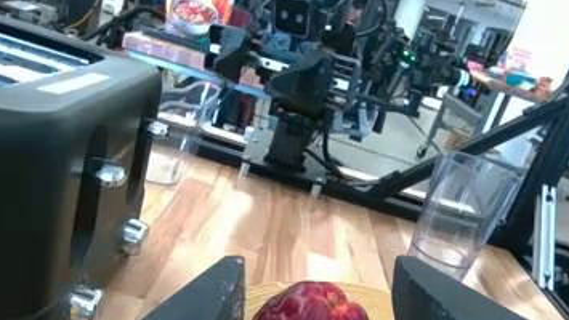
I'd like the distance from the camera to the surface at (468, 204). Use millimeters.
528 millimeters
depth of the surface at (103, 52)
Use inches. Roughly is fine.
17 inches
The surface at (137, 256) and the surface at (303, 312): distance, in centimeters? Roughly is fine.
22 centimeters
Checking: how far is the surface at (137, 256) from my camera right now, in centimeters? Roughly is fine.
46 centimeters
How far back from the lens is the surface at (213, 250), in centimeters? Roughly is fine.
51 centimeters
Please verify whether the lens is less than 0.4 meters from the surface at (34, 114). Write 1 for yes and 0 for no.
1
